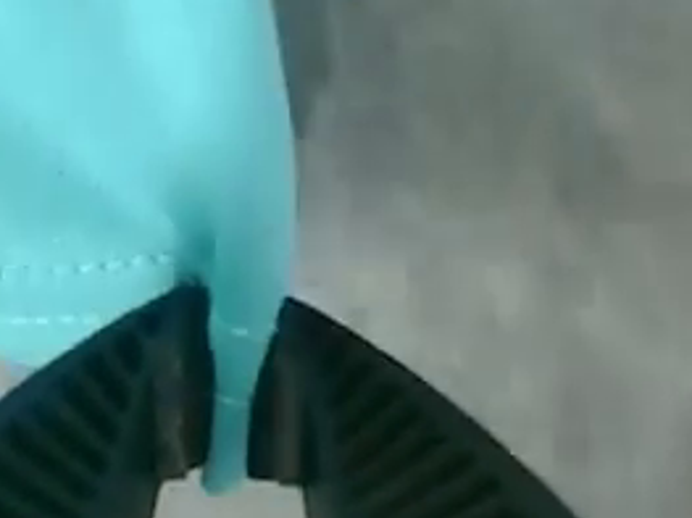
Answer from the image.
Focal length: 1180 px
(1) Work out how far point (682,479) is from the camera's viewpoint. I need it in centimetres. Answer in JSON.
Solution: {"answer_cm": 17.7}
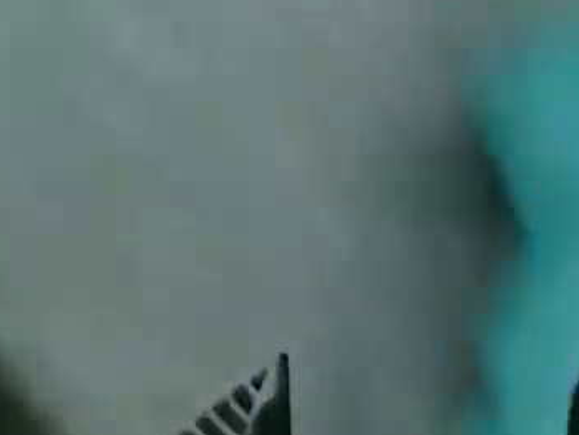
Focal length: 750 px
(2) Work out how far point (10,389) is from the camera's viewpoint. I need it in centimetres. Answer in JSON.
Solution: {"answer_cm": 29.6}
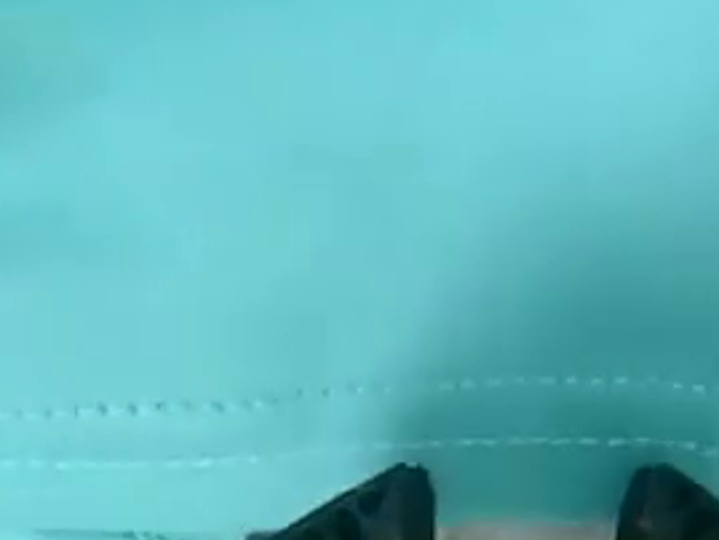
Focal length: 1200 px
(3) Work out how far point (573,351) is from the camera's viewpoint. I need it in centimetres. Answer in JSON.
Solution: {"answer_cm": 12.4}
